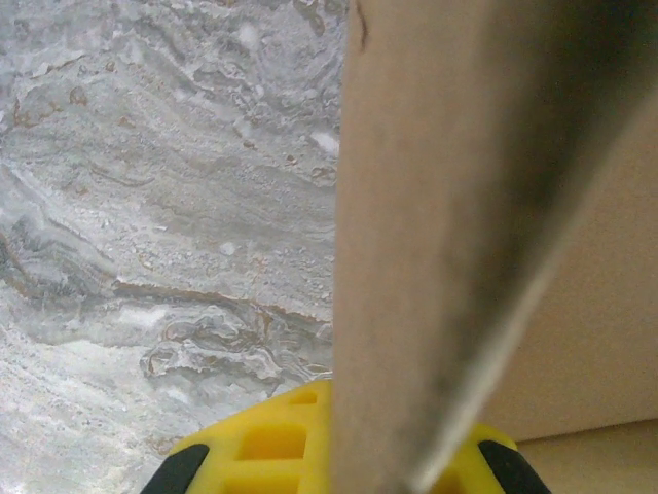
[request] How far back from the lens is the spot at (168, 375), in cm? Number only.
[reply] 30.1
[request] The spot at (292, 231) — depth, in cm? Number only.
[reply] 31.4
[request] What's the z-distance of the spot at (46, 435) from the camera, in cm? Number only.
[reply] 29.4
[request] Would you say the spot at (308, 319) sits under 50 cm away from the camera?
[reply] yes
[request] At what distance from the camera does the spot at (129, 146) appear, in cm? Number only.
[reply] 31.2
